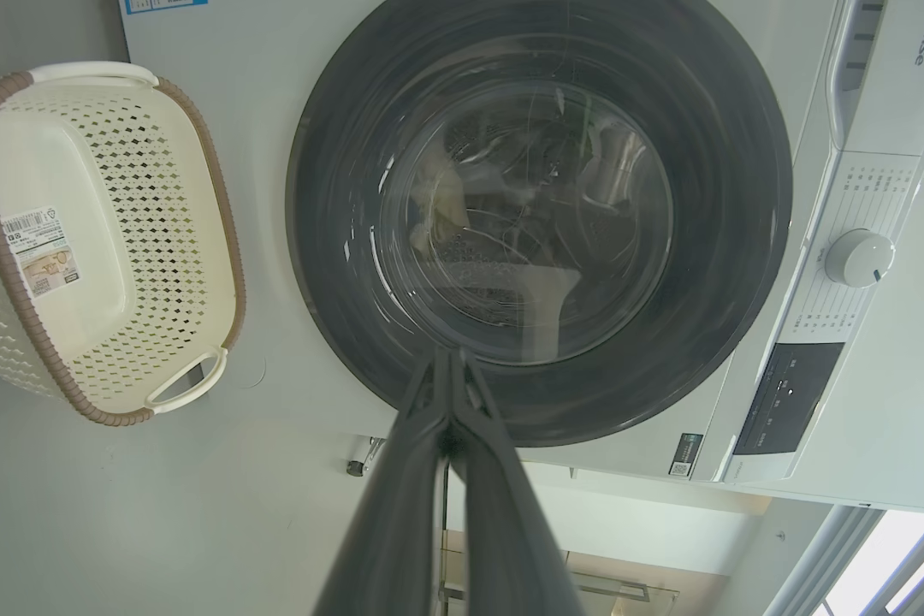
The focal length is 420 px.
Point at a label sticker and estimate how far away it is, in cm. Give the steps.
Pixel: (40, 249)
Edge pixels: (26, 212), (57, 288)
Span in pixels = √((57 - 26)² + (288 - 212)²) = 82 px
Actual span ≈ 7.9 cm
Distance = focal length · actual span / span in pixels = 420 · 7.9 / 82 = 40.5 cm
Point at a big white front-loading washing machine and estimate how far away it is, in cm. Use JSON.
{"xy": [580, 186], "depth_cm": 42.2}
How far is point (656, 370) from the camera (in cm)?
41.7
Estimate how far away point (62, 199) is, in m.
0.41
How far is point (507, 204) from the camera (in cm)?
44.7
